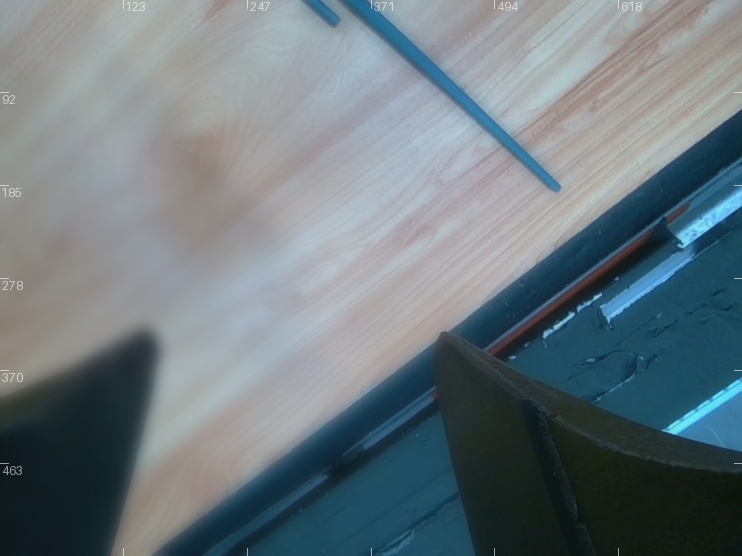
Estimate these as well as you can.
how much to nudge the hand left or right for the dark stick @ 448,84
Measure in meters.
right: 0.069 m
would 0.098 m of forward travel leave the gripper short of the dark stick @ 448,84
yes
